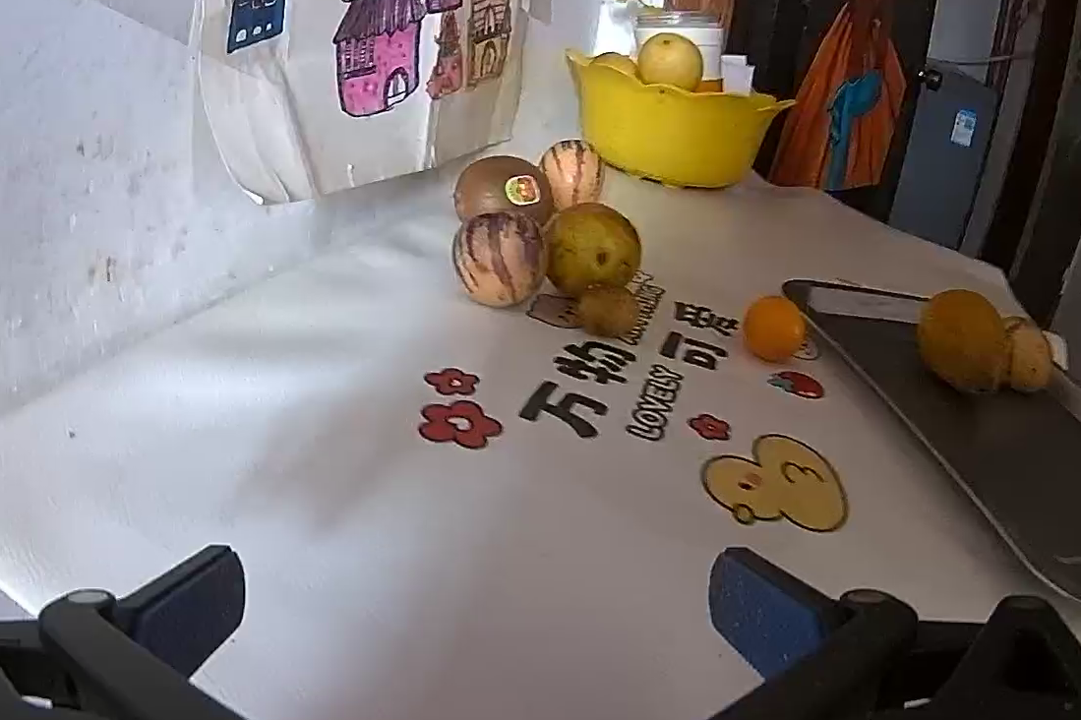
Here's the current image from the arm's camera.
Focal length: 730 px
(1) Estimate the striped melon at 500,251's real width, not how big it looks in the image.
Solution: 1.7 inches wide.
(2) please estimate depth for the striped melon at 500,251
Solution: The camera is 13.3 inches from the striped melon at 500,251.
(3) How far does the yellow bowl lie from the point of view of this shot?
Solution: 23.1 inches, roughly.
